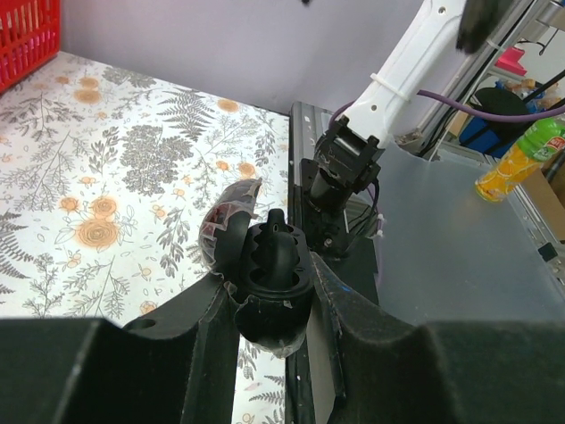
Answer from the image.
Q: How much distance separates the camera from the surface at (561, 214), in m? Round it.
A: 1.73 m
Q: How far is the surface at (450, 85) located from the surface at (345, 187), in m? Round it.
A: 0.39 m
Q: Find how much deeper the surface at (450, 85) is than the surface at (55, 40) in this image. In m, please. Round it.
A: 0.12 m
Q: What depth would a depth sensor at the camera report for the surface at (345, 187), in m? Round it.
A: 0.50 m
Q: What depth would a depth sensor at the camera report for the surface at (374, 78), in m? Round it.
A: 0.42 m
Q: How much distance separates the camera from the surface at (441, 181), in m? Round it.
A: 0.74 m
